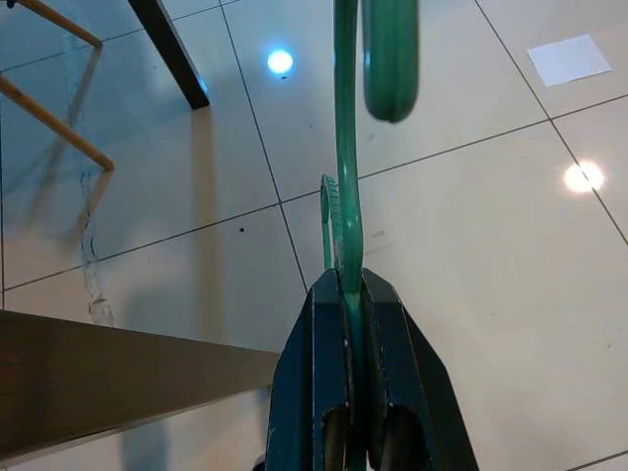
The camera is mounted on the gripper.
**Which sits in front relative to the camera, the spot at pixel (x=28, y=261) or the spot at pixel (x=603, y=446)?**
spot at pixel (x=603, y=446)

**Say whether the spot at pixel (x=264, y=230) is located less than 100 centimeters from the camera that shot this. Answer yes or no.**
yes

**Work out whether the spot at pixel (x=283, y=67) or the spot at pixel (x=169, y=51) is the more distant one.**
spot at pixel (x=283, y=67)

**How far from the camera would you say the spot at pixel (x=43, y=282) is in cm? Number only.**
81.7

